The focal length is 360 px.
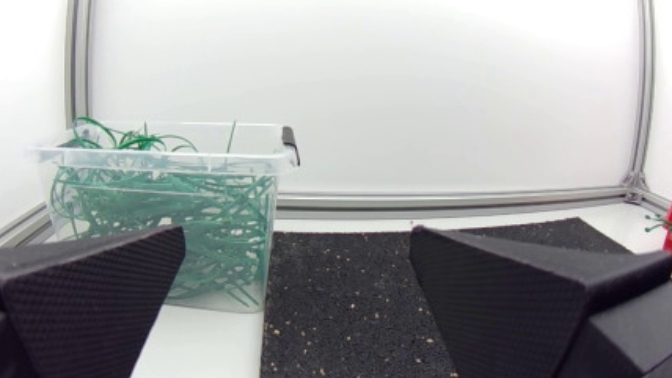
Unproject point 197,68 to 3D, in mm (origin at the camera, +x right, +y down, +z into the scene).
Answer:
(-239, -207, 556)

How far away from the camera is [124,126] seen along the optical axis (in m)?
0.413

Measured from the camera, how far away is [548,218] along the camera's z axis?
659 mm

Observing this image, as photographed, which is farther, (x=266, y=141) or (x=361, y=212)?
(x=361, y=212)

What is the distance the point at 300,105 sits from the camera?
602 millimetres

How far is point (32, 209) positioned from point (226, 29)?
1.477ft

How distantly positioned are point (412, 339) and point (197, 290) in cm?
21.9

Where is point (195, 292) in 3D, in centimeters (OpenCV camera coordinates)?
(-14.2, 11.1, 34.0)

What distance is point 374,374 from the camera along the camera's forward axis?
0.897 feet

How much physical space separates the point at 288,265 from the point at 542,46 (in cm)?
66.4

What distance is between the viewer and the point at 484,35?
23.72 inches

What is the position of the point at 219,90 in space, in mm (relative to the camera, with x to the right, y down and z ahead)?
(-201, -169, 574)

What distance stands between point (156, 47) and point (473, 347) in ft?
2.094

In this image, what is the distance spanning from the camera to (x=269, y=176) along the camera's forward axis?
290 millimetres

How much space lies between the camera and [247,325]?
0.335 metres

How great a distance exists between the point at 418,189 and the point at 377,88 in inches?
8.29

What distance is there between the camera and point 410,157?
2.167ft

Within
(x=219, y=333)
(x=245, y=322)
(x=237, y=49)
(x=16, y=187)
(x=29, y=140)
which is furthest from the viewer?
(x=237, y=49)

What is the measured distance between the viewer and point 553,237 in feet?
1.764

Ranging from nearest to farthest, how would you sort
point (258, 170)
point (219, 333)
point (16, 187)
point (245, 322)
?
point (258, 170) → point (219, 333) → point (245, 322) → point (16, 187)

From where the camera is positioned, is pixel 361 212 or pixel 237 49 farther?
pixel 361 212

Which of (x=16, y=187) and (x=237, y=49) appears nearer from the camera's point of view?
(x=16, y=187)

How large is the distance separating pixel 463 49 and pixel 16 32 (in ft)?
2.493
